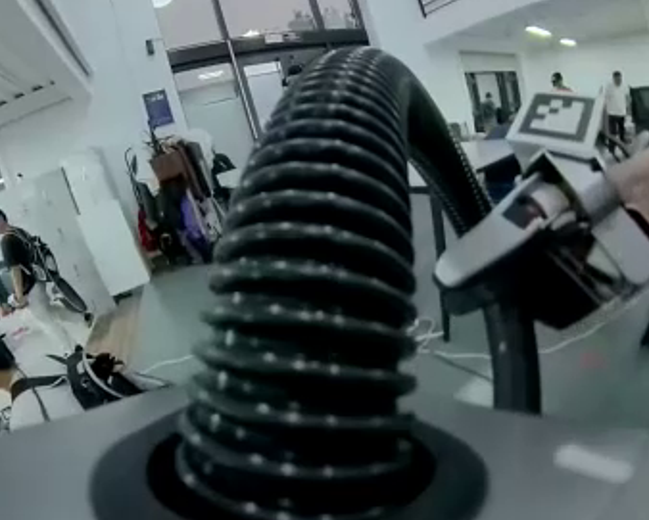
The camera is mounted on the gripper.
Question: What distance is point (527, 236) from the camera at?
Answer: 174 mm.

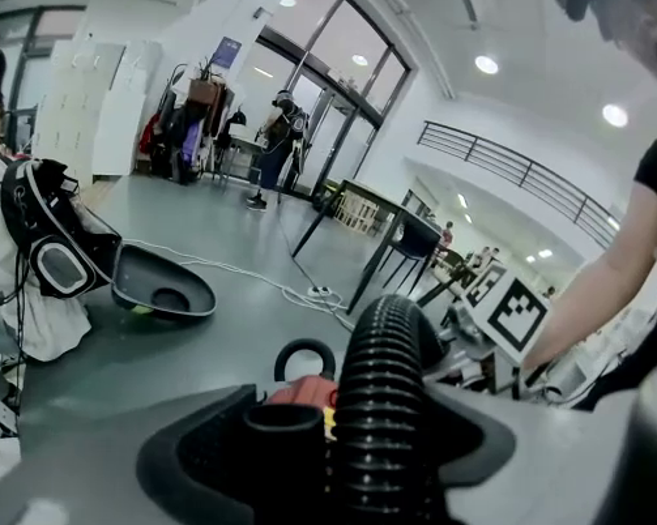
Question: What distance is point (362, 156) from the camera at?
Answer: 5227 mm.

